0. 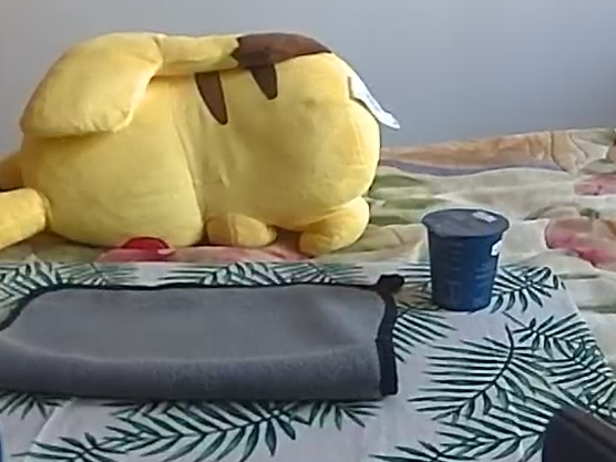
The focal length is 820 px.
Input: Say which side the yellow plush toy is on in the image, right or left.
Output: Left.
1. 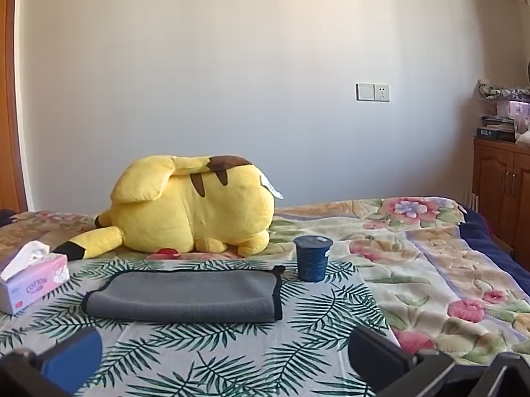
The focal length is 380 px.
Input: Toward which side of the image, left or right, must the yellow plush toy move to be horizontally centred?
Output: Right.
